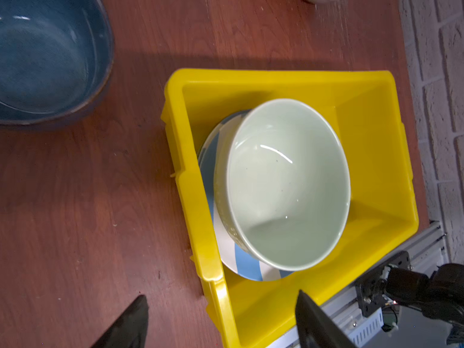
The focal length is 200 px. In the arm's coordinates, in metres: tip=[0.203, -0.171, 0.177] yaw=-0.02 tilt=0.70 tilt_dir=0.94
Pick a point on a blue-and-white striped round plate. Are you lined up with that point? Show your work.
Blue-and-white striped round plate: pixel (239, 261)
Where the gripper would land, going straight down: (160, 245)
Offset right in the image ~ 0.078 m
Offset up in the image ~ -0.014 m
Image right, in the arm's axes = (cos(yaw), sin(yaw)) = (cos(-0.02), sin(-0.02)) = (1.000, -0.020)
Image up, in the arm's axes = (-sin(yaw), cos(yaw)) = (0.020, 1.000)
Move = offset right * image right + offset up * image up = 0.078 * (1.000, -0.020) + (-0.014) * (0.020, 1.000) = (0.078, -0.016) m
Goal = tip + move = (0.203, -0.171) + (0.078, -0.016) = (0.281, -0.187) m
Distance to move = sqrt(0.078**2 + (-0.016)**2) = 0.080 m
Lined up (within 0.02 m)? 0.080 >= 0.02, so no
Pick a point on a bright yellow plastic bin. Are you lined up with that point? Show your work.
Bright yellow plastic bin: pixel (251, 308)
Where the gripper would land, going straight down: (160, 245)
Offset right in the image ~ 0.088 m
Offset up in the image ~ -0.061 m
Image right, in the arm's axes = (cos(yaw), sin(yaw)) = (cos(-0.02), sin(-0.02)) = (1.000, -0.020)
Image up, in the arm's axes = (-sin(yaw), cos(yaw)) = (0.020, 1.000)
Move = offset right * image right + offset up * image up = 0.088 * (1.000, -0.020) + (-0.061) * (0.020, 1.000) = (0.087, -0.063) m
Goal = tip + move = (0.203, -0.171) + (0.087, -0.063) = (0.290, -0.234) m
Distance to move = sqrt(0.087**2 + (-0.063)**2) = 0.107 m
Lined up (within 0.02 m)? 0.107 >= 0.02, so no
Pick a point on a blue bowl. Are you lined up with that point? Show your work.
Blue bowl: pixel (26, 54)
Where the gripper would land, going straight down: (160, 245)
Offset right in the image ~ -0.132 m
Offset up in the image ~ 0.181 m
Image right, in the arm's axes = (cos(yaw), sin(yaw)) = (cos(-0.02), sin(-0.02)) = (1.000, -0.020)
Image up, in the arm's axes = (-sin(yaw), cos(yaw)) = (0.020, 1.000)
Move = offset right * image right + offset up * image up = -0.132 * (1.000, -0.020) + 0.181 * (0.020, 1.000) = (-0.128, 0.184) m
Goal = tip + move = (0.203, -0.171) + (-0.128, 0.184) = (0.075, 0.013) m
Distance to move = sqrt((-0.128)**2 + 0.184**2) = 0.224 m
Lined up (within 0.02 m)? 0.224 >= 0.02, so no
